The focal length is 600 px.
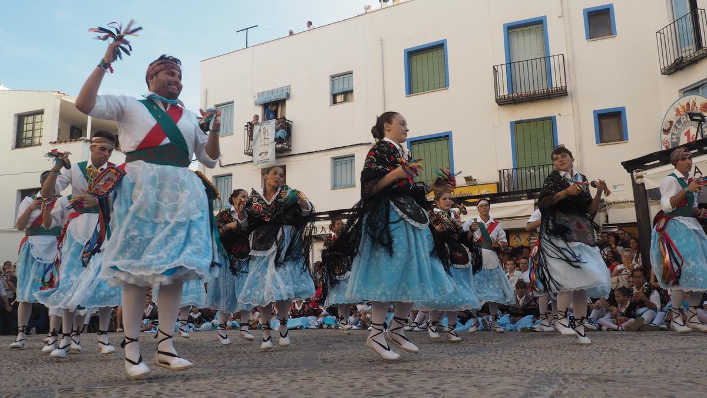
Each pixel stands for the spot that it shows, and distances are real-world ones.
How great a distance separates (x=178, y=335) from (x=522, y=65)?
12368 mm

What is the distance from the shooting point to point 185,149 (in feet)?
12.2

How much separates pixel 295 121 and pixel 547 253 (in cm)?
1520

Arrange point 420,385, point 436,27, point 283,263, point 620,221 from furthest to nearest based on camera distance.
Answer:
1. point 436,27
2. point 620,221
3. point 283,263
4. point 420,385

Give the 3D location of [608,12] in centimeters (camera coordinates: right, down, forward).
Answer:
(692, -505, 1620)

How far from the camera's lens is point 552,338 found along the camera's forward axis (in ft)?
20.1

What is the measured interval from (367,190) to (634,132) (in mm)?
13169

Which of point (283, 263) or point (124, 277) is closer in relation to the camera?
point (124, 277)

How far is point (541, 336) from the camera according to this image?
6738 millimetres

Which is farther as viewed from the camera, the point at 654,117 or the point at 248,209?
the point at 654,117

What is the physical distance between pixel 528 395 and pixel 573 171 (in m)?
3.98

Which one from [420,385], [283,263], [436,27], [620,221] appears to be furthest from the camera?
[436,27]

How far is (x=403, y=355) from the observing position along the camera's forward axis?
448 centimetres

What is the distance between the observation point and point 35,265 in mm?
6887

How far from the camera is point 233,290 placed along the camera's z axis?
727cm

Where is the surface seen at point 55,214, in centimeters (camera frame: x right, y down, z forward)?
(-313, 17, 628)

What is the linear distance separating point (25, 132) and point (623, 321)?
25.7 metres

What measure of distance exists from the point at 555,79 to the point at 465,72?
2577 mm

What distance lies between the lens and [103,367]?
4.15 m

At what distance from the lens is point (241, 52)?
22.0 meters

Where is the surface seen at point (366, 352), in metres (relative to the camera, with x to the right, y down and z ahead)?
(0.11, 1.25, 4.87)

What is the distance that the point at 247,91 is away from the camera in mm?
21469

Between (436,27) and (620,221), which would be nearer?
(620,221)
